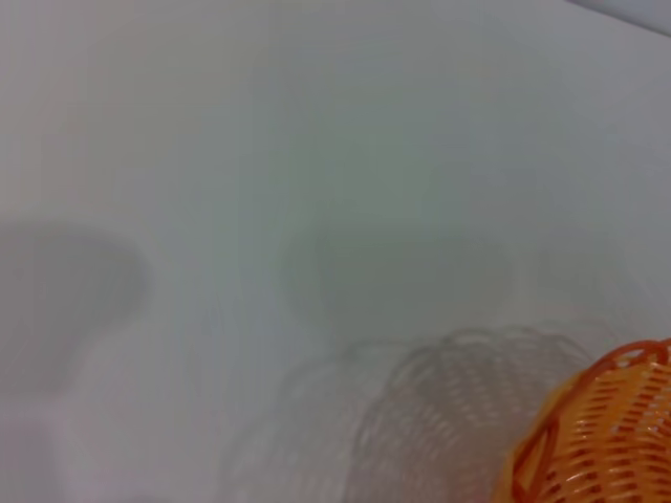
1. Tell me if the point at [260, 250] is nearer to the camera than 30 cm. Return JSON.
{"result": true}
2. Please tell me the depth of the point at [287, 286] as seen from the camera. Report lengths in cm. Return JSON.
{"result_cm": 22.1}
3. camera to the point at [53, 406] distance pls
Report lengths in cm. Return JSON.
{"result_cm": 17.0}
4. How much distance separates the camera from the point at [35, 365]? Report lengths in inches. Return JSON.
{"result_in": 6.7}
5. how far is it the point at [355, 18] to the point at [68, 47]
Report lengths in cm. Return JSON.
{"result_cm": 13.0}
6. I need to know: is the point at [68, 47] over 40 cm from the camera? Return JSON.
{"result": false}
